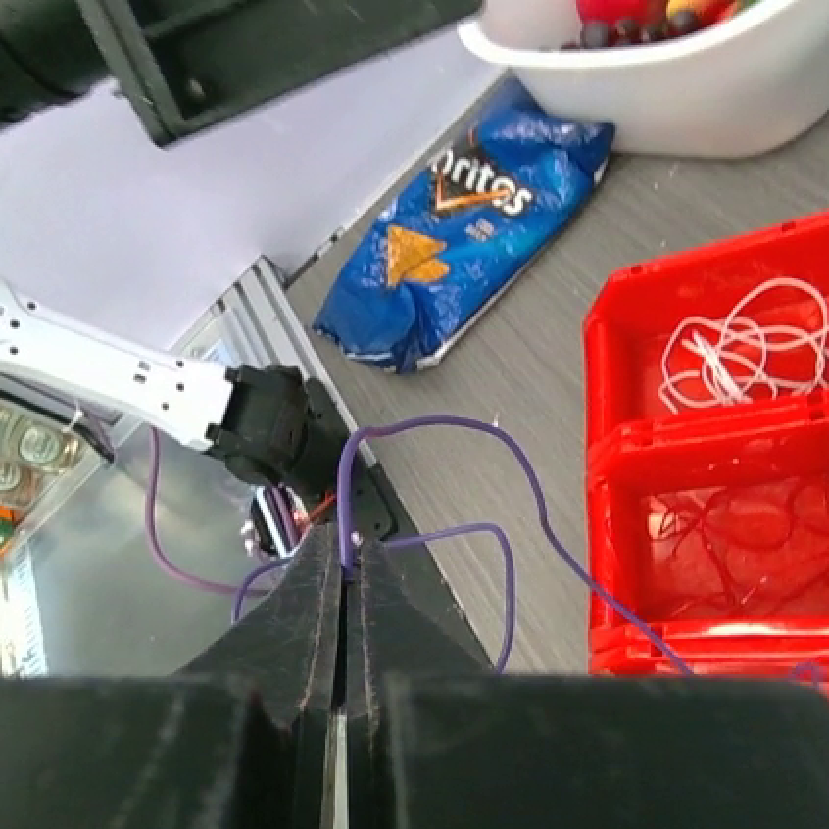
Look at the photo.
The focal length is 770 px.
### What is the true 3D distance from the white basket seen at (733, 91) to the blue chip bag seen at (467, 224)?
about 241 mm

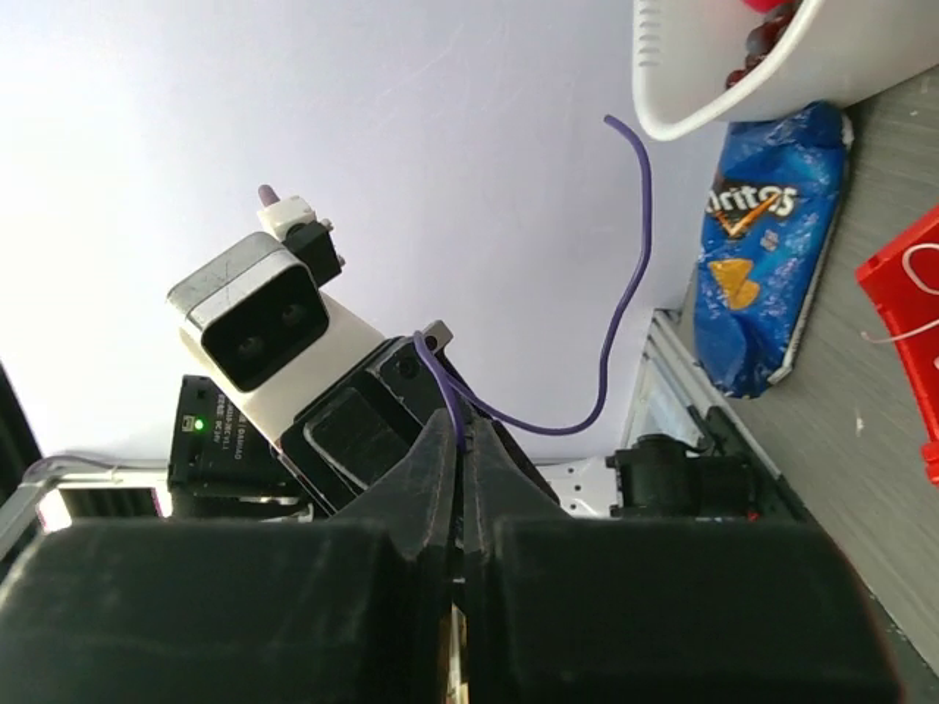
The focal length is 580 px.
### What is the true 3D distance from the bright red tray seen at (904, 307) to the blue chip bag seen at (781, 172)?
about 182 mm

